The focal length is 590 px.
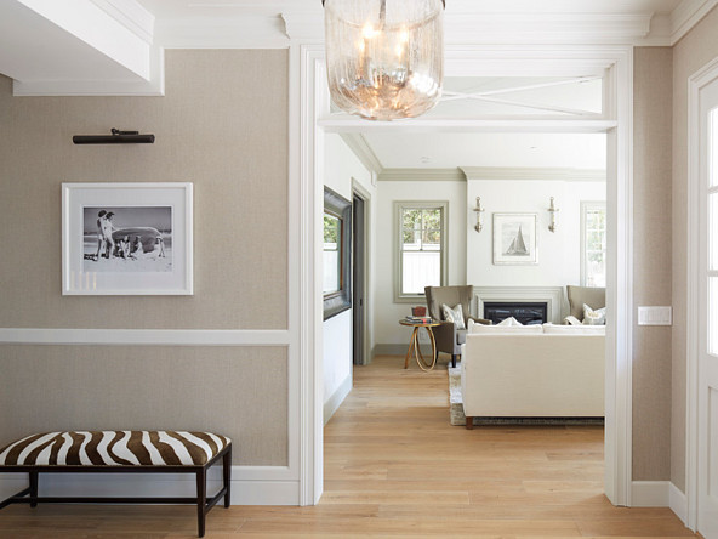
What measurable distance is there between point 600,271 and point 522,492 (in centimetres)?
576

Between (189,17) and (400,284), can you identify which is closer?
(189,17)

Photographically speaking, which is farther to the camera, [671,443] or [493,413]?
[493,413]

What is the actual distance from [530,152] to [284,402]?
5113 mm

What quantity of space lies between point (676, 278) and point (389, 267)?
5.58 meters

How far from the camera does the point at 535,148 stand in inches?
270

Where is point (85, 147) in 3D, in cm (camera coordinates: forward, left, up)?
(315, 147, 65)

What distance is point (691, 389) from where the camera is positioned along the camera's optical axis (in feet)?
9.36

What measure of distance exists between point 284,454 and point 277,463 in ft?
0.20

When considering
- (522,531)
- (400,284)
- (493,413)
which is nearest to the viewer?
(522,531)

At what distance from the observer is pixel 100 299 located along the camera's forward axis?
3.17 m

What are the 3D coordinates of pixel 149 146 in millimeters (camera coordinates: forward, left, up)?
(3143, 1120, 659)

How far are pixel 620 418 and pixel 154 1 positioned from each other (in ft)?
10.5

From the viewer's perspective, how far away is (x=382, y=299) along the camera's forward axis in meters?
8.48

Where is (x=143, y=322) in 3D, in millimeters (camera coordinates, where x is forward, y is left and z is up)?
(3168, 1162, -285)

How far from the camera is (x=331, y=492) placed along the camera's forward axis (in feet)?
10.9

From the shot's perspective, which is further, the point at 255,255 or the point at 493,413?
the point at 493,413

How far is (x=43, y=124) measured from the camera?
317 centimetres

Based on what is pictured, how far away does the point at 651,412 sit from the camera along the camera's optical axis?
3089mm

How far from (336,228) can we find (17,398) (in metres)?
3.21

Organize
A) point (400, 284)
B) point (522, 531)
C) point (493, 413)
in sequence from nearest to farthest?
point (522, 531), point (493, 413), point (400, 284)

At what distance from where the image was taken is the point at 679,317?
2993mm

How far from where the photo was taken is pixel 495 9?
2963 millimetres
